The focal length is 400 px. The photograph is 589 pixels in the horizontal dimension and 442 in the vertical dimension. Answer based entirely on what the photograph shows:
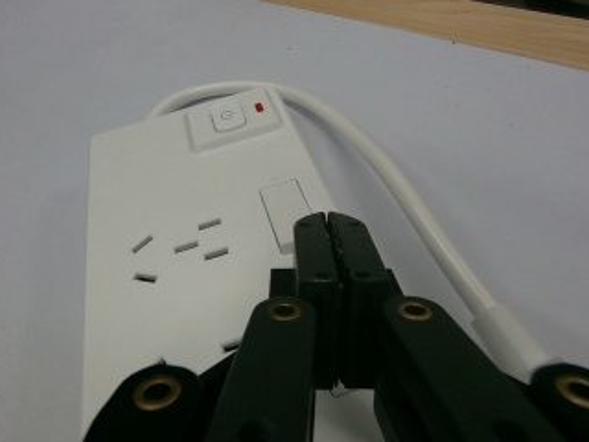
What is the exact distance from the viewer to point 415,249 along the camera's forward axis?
147 millimetres

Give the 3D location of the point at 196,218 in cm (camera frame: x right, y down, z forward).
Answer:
(-3.4, -0.1, 13.6)

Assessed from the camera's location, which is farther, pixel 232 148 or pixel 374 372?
pixel 232 148

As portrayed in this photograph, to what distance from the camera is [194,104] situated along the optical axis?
22.0cm

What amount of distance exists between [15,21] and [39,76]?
111 mm

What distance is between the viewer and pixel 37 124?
0.751ft

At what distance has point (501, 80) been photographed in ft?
0.663

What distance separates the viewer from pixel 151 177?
0.497 ft

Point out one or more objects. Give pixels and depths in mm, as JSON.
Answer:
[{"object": "square on-off button", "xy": [227, 118], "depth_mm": 164}, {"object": "small white rectangular cover", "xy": [286, 214], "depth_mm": 132}, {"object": "small red light", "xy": [260, 107], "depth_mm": 167}]

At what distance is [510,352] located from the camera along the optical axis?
8.4 centimetres

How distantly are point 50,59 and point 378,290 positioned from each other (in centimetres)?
30.1

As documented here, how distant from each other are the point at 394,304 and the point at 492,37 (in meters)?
0.261

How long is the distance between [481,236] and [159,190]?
12.0cm

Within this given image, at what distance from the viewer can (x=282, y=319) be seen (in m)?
0.069

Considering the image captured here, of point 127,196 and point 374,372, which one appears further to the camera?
point 127,196

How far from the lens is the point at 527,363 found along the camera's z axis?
0.251 feet

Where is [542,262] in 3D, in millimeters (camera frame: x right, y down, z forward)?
(86, 14, 138)

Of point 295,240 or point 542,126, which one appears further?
point 542,126
